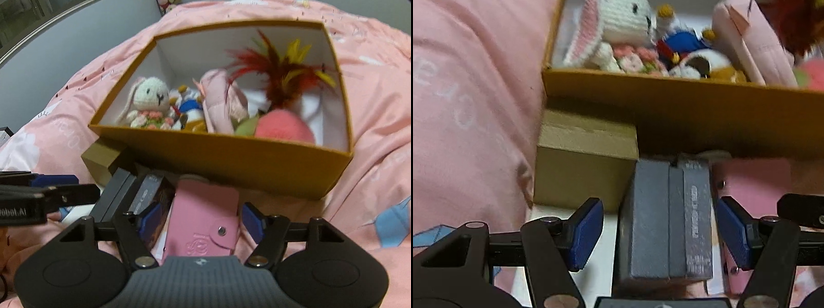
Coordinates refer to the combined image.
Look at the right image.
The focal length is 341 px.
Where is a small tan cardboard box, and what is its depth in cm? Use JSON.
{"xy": [589, 156], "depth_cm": 19.1}
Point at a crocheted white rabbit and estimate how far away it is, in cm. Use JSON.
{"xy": [615, 20], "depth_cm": 24.5}
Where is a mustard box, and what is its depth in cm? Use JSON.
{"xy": [728, 117], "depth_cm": 23.8}
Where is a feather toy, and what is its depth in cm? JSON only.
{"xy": [801, 2], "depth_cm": 30.1}
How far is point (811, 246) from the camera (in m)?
0.089
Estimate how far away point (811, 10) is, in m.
0.298
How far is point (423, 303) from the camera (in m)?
0.049
